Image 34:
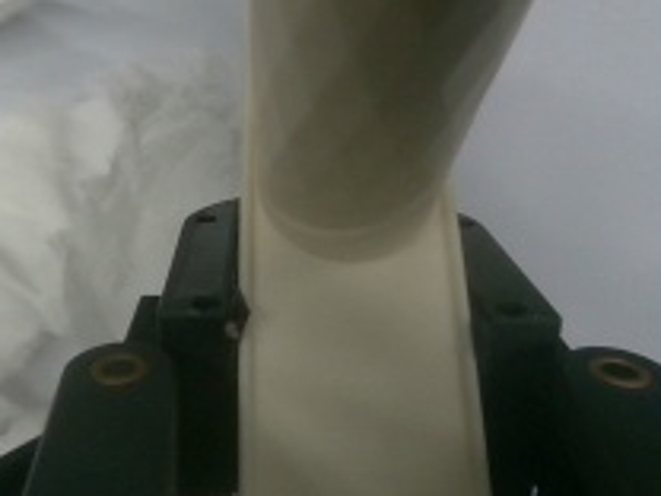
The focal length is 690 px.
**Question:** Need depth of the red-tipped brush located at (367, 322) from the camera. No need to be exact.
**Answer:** The camera is 3 inches from the red-tipped brush located at (367, 322).

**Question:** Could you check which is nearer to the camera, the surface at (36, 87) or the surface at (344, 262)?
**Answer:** Going with the surface at (344, 262).

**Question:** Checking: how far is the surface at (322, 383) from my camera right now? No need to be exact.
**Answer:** It's about 3 inches away.

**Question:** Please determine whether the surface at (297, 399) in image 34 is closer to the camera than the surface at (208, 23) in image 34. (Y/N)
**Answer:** Y

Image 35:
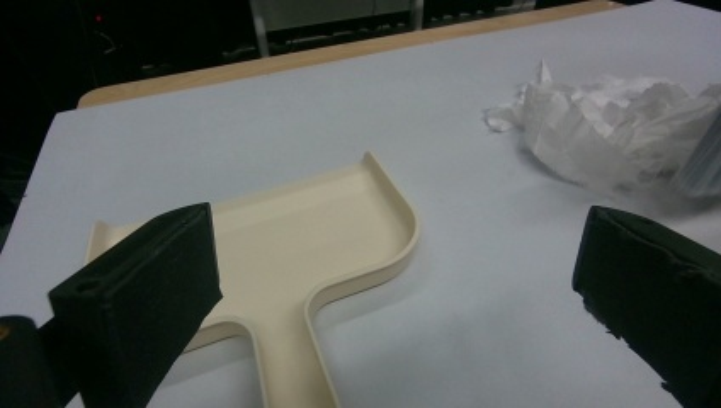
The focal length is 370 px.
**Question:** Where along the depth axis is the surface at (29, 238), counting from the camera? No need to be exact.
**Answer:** The camera is 9 inches from the surface at (29, 238).

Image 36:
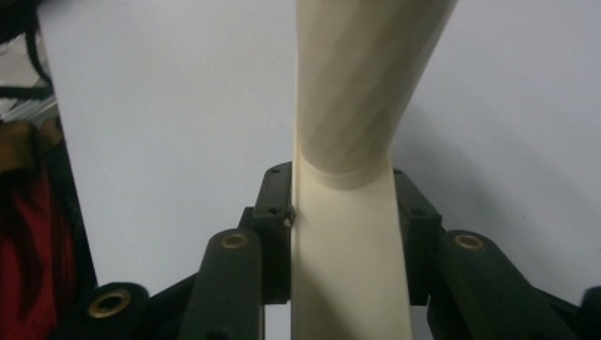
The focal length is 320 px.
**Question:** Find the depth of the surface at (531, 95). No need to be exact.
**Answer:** I'd estimate 8 inches.

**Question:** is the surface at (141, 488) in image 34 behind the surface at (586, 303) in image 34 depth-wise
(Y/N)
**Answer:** N

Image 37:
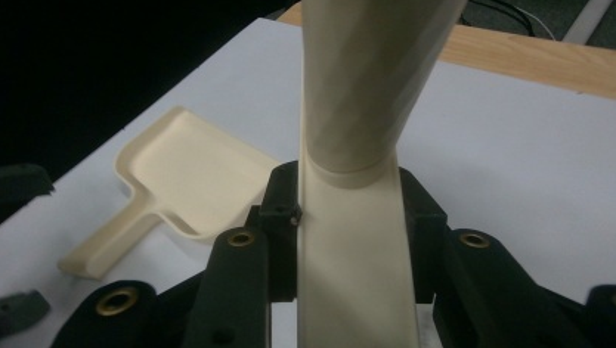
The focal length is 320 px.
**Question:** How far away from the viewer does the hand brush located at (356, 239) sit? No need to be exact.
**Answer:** Its depth is about 3 inches.

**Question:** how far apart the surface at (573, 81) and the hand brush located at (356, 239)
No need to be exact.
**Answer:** Approximately 14 inches.

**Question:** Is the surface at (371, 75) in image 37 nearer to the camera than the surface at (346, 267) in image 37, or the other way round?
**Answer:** It's the surface at (371, 75) in image 37.

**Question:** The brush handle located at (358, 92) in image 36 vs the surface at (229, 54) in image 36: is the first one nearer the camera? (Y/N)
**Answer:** Y

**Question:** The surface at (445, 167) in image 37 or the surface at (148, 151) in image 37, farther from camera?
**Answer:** The surface at (148, 151) in image 37, I'd say.

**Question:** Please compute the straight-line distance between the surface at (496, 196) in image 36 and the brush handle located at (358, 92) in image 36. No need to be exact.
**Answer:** My estimate is 6 inches.

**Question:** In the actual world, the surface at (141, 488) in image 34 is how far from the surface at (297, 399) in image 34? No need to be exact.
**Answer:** My estimate is 1 inch.

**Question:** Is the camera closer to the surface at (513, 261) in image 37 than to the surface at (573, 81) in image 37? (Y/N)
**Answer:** Y

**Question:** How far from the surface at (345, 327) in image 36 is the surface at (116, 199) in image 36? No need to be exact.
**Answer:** Approximately 9 inches.

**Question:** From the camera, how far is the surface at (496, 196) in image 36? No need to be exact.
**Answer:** Close to 7 inches.

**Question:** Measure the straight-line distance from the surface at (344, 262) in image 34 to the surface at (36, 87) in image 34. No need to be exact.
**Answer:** My estimate is 5 inches.

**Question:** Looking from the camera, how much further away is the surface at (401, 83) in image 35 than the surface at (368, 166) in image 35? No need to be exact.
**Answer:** 4 inches farther.

